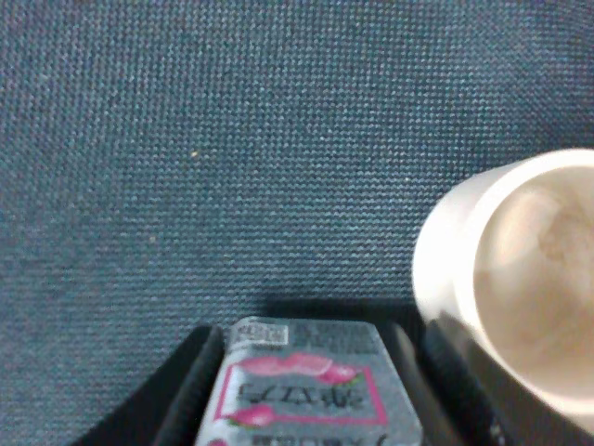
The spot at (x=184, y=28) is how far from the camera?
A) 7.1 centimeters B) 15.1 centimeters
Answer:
B
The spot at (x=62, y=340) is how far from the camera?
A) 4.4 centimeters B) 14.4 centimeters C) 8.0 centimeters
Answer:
B
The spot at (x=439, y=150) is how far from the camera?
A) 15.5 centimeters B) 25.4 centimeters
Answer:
A
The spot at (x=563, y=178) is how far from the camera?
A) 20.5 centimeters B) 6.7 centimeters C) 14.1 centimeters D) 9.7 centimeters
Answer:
C
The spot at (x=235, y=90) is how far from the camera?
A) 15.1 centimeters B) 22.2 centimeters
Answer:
A
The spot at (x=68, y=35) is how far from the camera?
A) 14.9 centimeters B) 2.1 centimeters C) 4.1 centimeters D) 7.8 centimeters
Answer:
A
